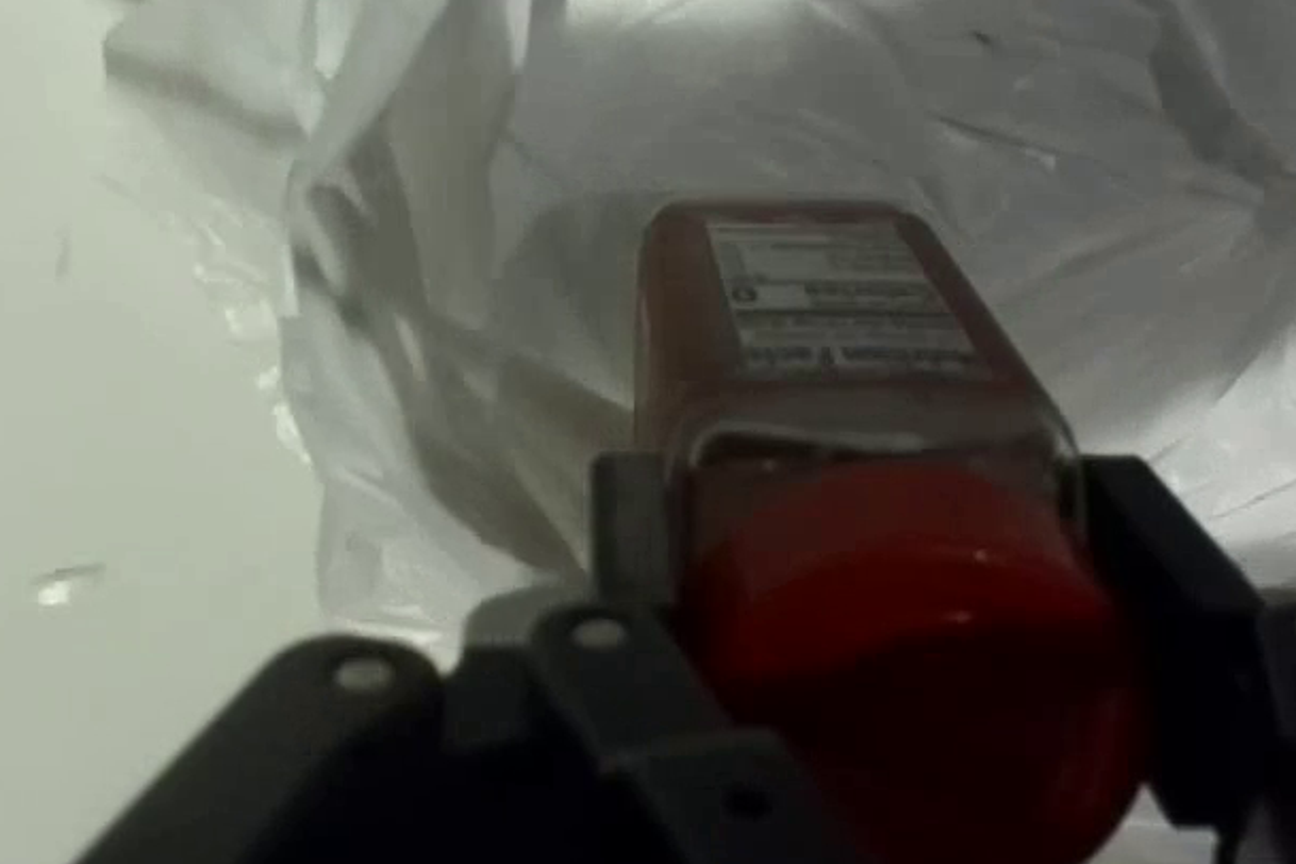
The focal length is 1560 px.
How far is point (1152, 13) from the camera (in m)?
0.225
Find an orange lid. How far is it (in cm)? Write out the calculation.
Position in the image: (899, 609)
Edge pixels: (774, 494), (1111, 832)
Apparent size = sqrt((1111 - 774)^2 + (832 - 494)^2) = 477 px
Actual size ≈ 4.2 cm
Distance from the camera = focal length * actual size / apparent size = 1560 * 4.2 / 477 = 13.7 cm
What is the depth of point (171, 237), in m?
0.276
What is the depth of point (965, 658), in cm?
13.4
